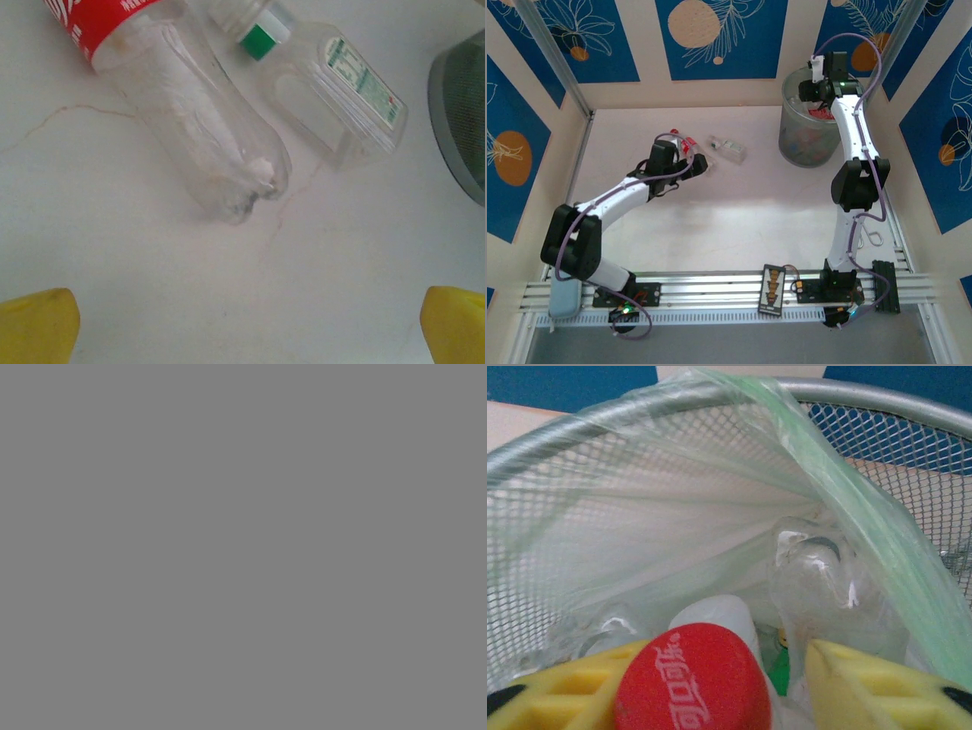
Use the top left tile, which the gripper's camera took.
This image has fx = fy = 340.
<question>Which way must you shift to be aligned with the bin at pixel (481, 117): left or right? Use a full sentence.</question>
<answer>The bin at pixel (481, 117) is positioned to the gripper's right.</answer>
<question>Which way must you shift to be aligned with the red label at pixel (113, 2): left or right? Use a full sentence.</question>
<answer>The red label at pixel (113, 2) is positioned to the gripper's left.</answer>
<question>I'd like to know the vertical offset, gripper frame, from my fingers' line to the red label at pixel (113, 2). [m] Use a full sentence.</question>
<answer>From the hand camera's perspective, the red label at pixel (113, 2) is offset from the gripper centerline by 0.077 metres up.</answer>
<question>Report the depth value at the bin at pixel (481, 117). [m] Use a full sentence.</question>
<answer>The bin at pixel (481, 117) sits 0.340 metres from the camera.</answer>
